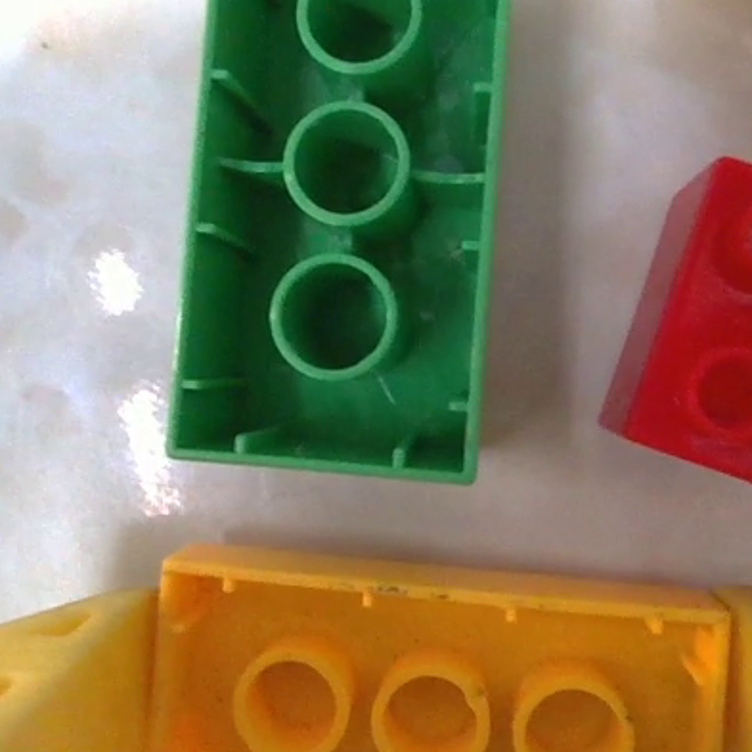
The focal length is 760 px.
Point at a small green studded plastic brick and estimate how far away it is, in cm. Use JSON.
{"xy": [349, 150], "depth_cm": 8.9}
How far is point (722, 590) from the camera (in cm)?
9.2
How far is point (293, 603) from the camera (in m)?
0.088
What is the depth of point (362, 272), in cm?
8.0
